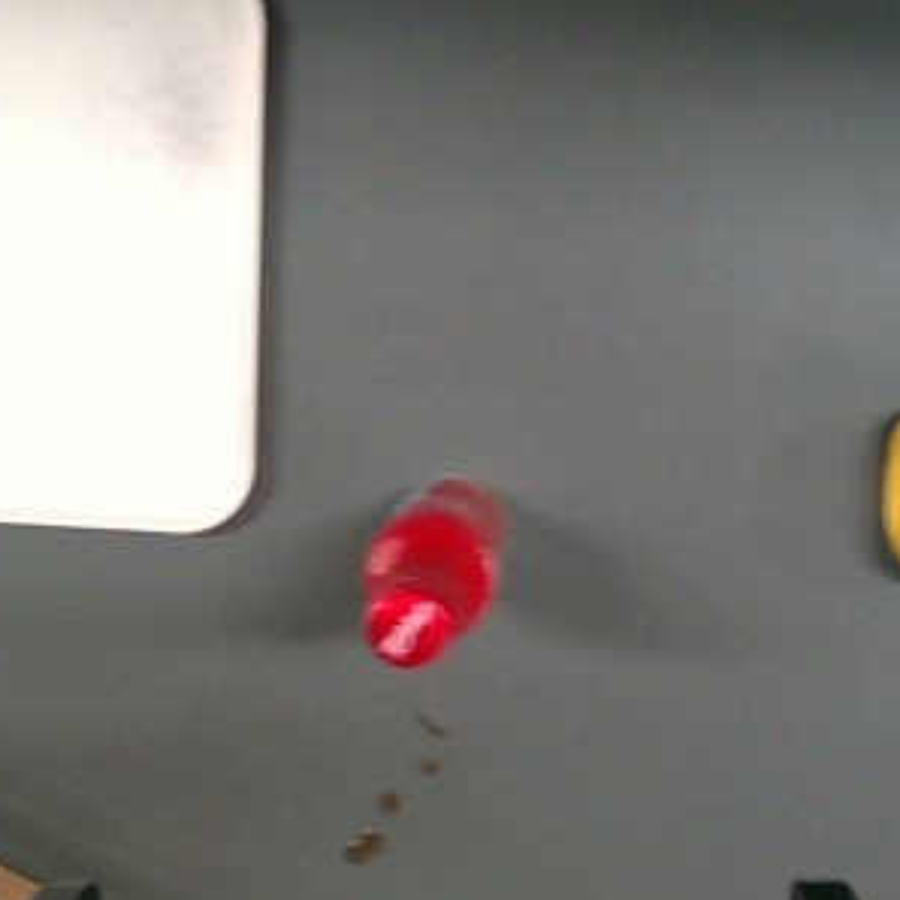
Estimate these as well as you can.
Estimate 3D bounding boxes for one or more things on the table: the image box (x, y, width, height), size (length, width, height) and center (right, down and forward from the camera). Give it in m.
- red bottle: [362, 477, 139, 190]; [0.045, 0.040, 0.185]; [-0.004, 0.038, 0.471] m

